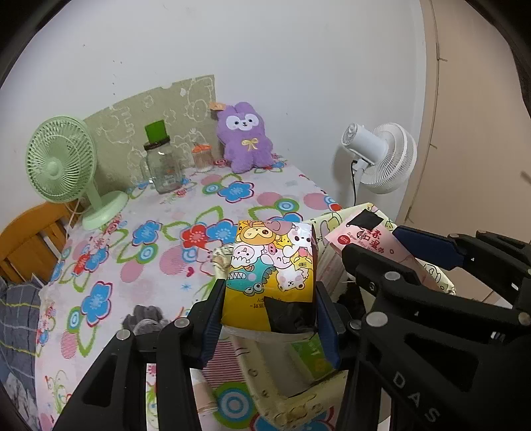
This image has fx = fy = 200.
Prompt: In image terms, which way, right or left, should the gripper shift to go from the purple plush bunny over to the green lid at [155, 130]?
Response: left

Prompt: Which direction, right or left, would the white fan need to go to end up on the other side of the green lid as seen by the camera?
Response: left

Prompt: Would a positive result for the width of the yellow tissue pack minus the width of the purple plush bunny indicate a calculation mistake?
Response: yes

Prompt: If the robot turned its wrist camera as little as possible so that the white fan just slipped out of view, would it turn right or left?
Response: left

Prompt: With depth measured from the camera, does `depth(the yellow tissue pack) > depth(the purple plush bunny)` hold?
Response: no

Prompt: Which would a tape measure from the camera show a smaller reading for, the white fan or the yellow tissue pack?
Response: the yellow tissue pack

